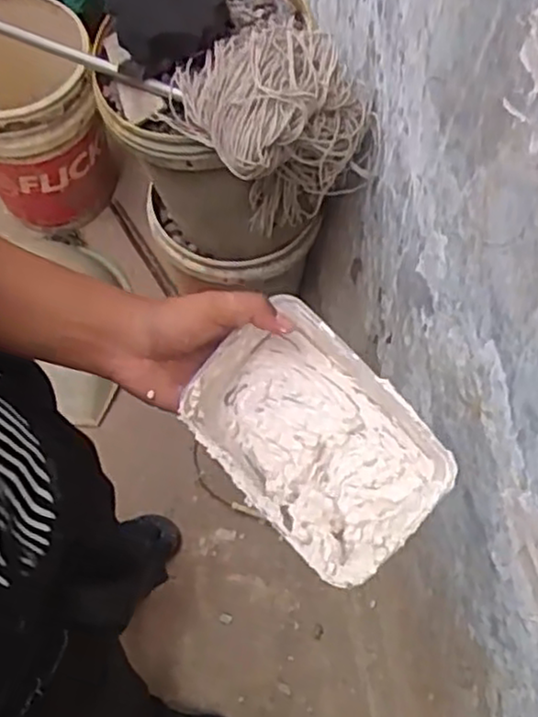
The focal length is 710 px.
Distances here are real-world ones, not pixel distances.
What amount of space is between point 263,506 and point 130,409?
107.7 centimetres

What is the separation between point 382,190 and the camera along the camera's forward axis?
0.94 m

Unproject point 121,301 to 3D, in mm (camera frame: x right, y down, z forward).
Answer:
(-98, -38, 469)

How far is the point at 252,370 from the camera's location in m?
0.51

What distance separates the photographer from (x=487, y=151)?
23.82 inches

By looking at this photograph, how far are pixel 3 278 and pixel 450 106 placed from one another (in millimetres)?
446

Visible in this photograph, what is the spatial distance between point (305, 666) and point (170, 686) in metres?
0.26

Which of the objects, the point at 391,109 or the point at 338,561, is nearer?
the point at 338,561

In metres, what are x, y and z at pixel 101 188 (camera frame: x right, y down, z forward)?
(-0.405, -0.411, 1.700)

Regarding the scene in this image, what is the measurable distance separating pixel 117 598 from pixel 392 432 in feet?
0.73

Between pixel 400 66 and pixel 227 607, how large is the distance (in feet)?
3.38

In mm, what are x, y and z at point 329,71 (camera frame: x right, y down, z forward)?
(71, -340, 842)

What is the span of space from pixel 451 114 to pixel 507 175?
0.14m

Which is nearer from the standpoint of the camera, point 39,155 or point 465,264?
point 465,264

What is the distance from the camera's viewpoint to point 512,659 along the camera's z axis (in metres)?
0.68

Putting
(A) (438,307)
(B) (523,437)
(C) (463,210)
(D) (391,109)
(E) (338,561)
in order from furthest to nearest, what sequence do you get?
(D) (391,109), (A) (438,307), (C) (463,210), (B) (523,437), (E) (338,561)

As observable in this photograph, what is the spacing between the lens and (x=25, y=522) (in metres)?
0.42

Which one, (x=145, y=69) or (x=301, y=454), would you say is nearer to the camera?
(x=301, y=454)

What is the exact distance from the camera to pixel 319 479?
19.37 inches

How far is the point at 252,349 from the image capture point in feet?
1.66

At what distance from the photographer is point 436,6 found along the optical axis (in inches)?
26.96

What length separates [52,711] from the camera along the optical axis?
72.1 centimetres

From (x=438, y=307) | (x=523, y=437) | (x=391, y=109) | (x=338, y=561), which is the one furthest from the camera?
(x=391, y=109)
